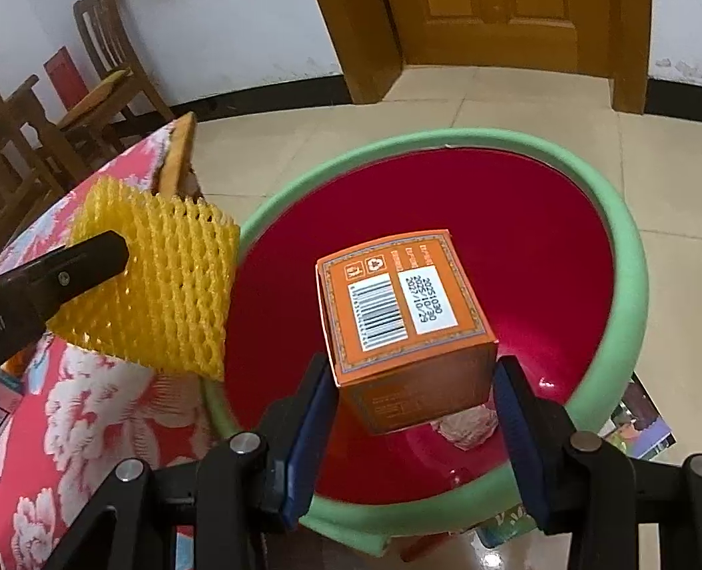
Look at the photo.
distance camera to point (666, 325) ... 22.9 in
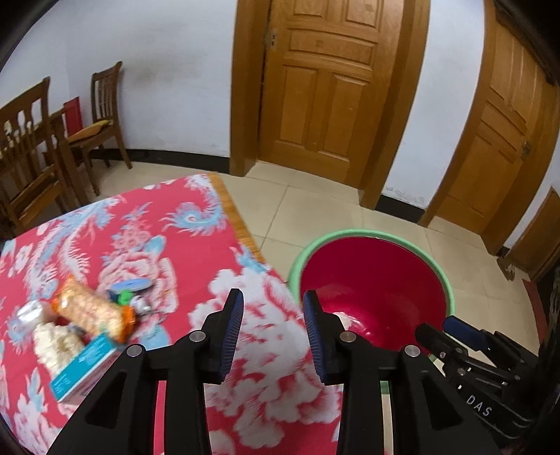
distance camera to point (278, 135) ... 54.5 in
